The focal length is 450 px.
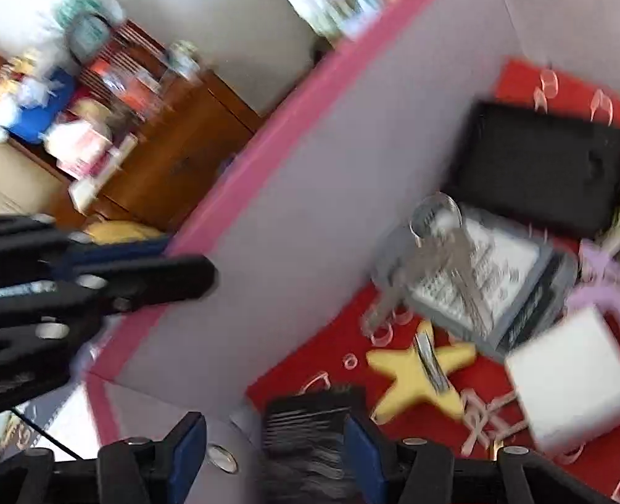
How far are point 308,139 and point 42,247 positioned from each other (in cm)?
11.6

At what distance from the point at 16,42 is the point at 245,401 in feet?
4.195

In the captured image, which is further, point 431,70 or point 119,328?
point 431,70

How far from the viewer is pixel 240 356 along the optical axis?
22.1cm

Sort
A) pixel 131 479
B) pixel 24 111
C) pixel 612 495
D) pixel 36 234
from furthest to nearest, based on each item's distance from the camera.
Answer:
1. pixel 24 111
2. pixel 36 234
3. pixel 612 495
4. pixel 131 479

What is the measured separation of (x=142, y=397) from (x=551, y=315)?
18.0 cm

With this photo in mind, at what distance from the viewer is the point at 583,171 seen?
184 millimetres

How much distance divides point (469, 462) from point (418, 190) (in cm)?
17.8

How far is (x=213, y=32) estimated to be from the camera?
4.256 ft

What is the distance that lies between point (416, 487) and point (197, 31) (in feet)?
4.744

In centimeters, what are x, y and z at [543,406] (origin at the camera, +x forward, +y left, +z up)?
(14.2, -8.5, -5.2)

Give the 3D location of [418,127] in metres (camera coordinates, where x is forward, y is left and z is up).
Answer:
(0.224, -0.055, 0.064)

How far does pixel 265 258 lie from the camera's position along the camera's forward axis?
206 mm

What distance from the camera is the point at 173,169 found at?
1068mm

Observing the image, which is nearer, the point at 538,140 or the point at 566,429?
the point at 566,429

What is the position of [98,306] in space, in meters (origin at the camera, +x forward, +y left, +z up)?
(0.138, 0.069, -0.017)

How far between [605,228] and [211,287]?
6.77 inches

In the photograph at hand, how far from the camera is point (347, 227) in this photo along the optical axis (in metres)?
0.227

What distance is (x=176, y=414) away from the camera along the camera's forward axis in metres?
0.195

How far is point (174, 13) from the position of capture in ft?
3.945

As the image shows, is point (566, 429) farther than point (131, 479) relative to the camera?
Yes

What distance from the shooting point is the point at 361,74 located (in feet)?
0.624

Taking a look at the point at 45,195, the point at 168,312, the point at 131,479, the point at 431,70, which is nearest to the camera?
the point at 131,479
